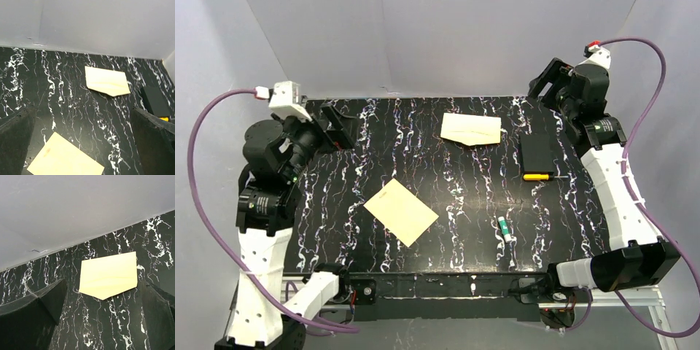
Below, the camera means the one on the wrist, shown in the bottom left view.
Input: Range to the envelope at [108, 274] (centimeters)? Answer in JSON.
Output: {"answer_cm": 55.7}
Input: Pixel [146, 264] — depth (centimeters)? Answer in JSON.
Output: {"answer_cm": 49.9}
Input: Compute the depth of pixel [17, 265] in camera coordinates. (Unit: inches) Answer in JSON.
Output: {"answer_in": 33.6}
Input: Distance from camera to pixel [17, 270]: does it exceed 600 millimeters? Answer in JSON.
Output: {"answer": true}
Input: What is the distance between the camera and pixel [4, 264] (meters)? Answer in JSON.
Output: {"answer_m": 0.886}
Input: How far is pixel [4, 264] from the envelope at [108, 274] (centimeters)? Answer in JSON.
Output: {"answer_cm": 59.8}
